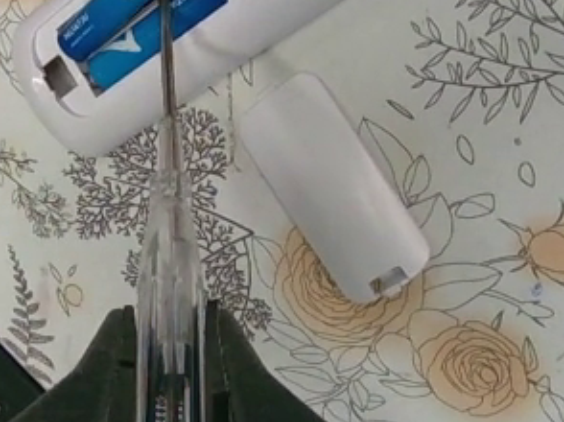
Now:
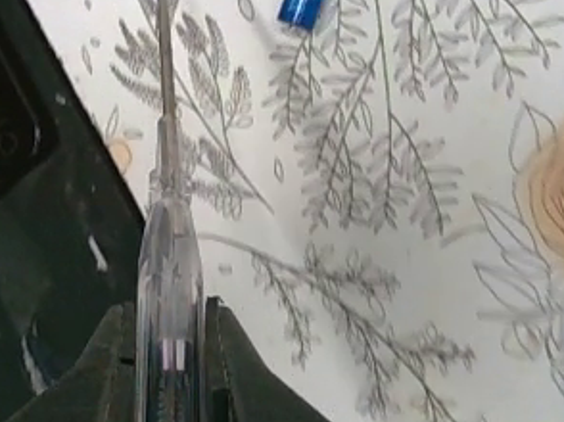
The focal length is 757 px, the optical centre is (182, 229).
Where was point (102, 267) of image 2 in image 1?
out of view
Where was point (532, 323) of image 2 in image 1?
out of view
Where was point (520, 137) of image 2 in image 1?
out of view
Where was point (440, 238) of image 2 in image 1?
out of view
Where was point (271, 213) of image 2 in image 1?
out of view
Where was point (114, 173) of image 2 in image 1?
out of view
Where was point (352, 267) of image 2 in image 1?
out of view
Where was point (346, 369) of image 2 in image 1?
out of view
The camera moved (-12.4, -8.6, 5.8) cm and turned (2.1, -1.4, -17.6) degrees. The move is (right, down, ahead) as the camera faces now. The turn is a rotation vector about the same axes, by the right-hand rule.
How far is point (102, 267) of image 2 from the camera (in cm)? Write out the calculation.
In image 1: out of view, so can't triangulate
Depth by eye ≈ 24.9 cm
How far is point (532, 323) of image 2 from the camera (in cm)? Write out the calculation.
In image 1: out of view, so can't triangulate
Depth by eye ≈ 18.4 cm
